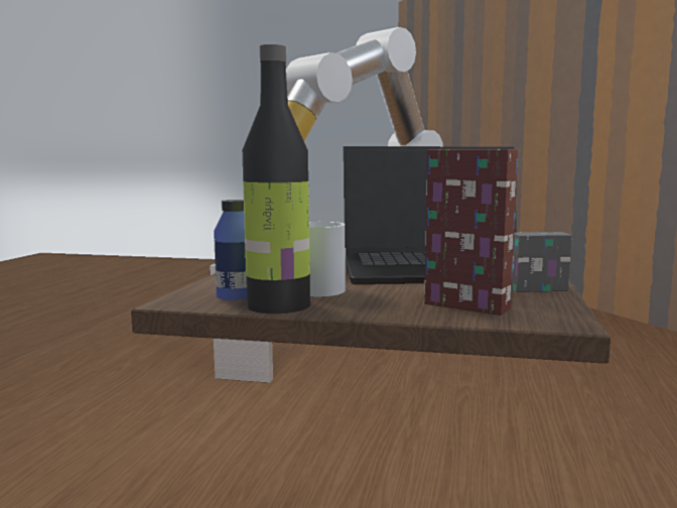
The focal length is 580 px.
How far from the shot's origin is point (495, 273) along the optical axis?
650mm

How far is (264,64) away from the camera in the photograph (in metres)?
0.653

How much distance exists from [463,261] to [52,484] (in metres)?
1.734

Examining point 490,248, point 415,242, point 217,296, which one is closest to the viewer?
point 490,248

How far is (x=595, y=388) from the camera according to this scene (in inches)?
98.60

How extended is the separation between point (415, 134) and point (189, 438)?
147.8cm

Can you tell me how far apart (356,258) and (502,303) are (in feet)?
1.148

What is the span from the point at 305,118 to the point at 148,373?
2.122 meters

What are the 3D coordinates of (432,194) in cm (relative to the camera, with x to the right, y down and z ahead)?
(11.2, -7.1, 68.1)

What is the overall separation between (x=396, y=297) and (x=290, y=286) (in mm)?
148

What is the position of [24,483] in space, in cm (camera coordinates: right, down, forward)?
(-97.9, 71.7, 187.8)

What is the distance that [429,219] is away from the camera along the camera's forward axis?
2.258 ft

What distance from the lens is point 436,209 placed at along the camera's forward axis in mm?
681

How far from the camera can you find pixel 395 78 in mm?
1165

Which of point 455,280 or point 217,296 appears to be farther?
point 217,296

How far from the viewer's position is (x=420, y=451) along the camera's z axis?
2.007m

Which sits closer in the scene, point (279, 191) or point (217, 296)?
point (279, 191)

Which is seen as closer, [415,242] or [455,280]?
[455,280]

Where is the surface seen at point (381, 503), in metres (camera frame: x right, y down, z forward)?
(0.127, 0.737, 1.711)

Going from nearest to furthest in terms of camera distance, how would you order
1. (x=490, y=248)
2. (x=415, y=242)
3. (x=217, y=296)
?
(x=490, y=248), (x=217, y=296), (x=415, y=242)

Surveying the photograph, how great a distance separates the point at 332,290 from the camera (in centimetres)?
75.7

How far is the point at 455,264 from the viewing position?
2.220 feet

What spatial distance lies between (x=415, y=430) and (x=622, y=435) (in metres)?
0.759
